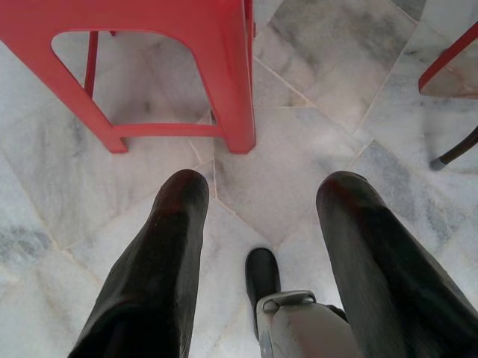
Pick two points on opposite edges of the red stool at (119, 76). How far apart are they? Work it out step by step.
True size ≈ 28.3 cm
Edge pixels: (38, 76), (251, 76)
Size in the image = 251 - 38 = 213 px
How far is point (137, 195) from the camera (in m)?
0.685
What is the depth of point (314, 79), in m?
0.725
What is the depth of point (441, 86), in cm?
42.2
